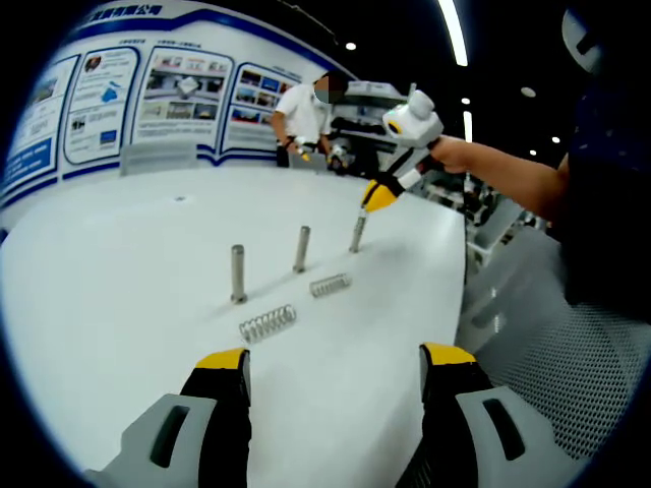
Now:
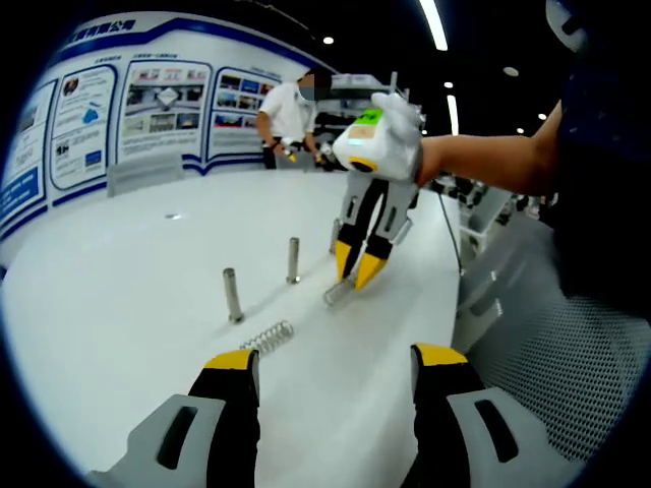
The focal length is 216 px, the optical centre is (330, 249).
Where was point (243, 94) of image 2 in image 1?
[263, 91]
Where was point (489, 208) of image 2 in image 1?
[495, 228]
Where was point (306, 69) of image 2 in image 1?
[324, 72]
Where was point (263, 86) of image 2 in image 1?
[283, 86]
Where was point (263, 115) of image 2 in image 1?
[280, 113]
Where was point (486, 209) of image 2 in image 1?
[492, 228]
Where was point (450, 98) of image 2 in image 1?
[466, 114]
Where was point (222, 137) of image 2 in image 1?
[238, 132]
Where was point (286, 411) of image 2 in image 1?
[282, 396]
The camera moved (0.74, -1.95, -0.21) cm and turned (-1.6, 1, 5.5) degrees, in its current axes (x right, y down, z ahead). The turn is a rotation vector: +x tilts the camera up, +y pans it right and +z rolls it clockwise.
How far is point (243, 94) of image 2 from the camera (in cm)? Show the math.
Same point in image 1: (263, 91)
Lens distortion: too large to triangulate
Depth by eye ≈ 182.4 cm
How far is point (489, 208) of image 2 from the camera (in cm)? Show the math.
Same point in image 1: (495, 228)
Lens distortion: too large to triangulate
Depth by eye ≈ 96.6 cm
